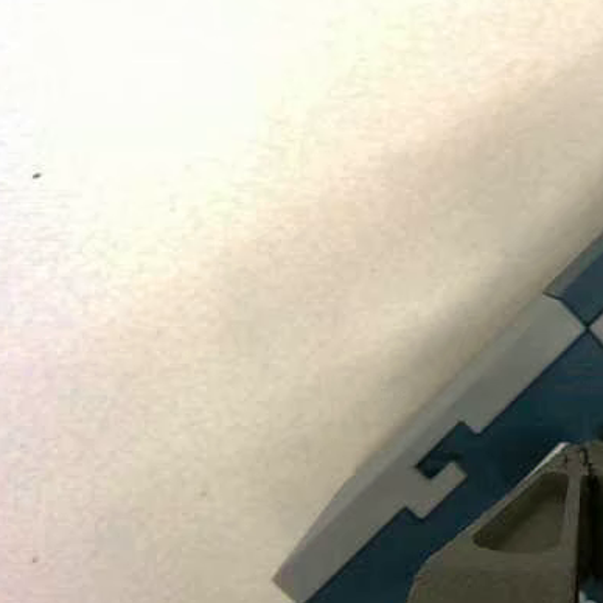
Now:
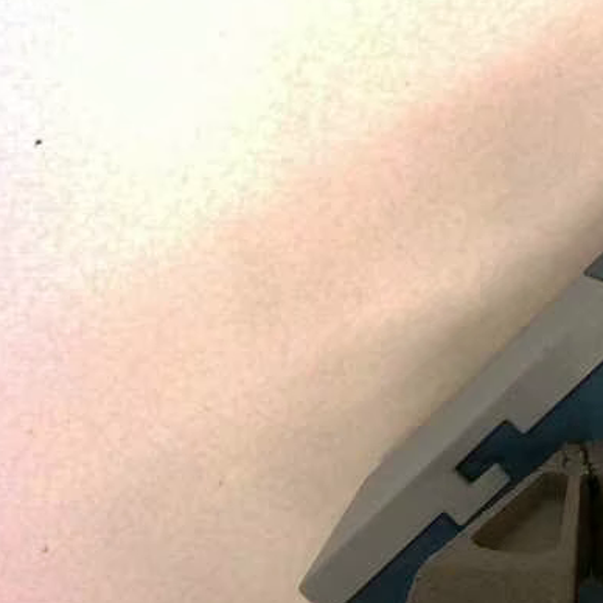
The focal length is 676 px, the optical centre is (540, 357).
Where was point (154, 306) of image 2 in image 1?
[143, 327]
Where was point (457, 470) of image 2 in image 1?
[417, 468]
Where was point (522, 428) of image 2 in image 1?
[476, 428]
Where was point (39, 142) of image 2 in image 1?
[37, 175]
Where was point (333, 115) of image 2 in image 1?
[311, 150]
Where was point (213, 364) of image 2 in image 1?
[198, 381]
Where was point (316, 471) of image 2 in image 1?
[294, 482]
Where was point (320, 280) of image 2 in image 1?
[299, 301]
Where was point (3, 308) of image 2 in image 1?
[0, 330]
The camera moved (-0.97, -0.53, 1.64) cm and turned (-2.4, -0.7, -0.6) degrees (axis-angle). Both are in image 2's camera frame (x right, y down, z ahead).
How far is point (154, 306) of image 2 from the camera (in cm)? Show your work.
Same point in image 1: (143, 327)
Lens distortion: small
Corrected for the turn = (143, 327) rotated by (2.4, 0.7, 0.6) degrees = (153, 295)
Shift in y = 295 - 306 = -11 px
Pixels from centre = 295 - 357 = -62 px
Depth = (focal length · move down - pixels from centre · move ahead) / shift = (676 · (-0.53) - (-62) · 1.64) / (-11) = (-358.28 - (-101.68)) / (-11) = -256.6 / (-11) = 23.3 cm
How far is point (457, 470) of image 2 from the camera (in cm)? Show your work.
Same point in image 1: (417, 468)
Lens distortion: small
Corrected for the turn = (417, 468) rotated by (2.4, 0.7, 0.6) degrees = (425, 438)
Shift in x = 425 - 457 = -32 px
Pixels from centre = 425 - 540 = -115 px
Depth = (focal length · move right - pixels from centre · move ahead) / shift = (676 · (-0.97) - (-115) · 1.64) / (-32) = (-655.72 - (-188.6)) / (-32) = -467.12 / (-32) = 14.6 cm
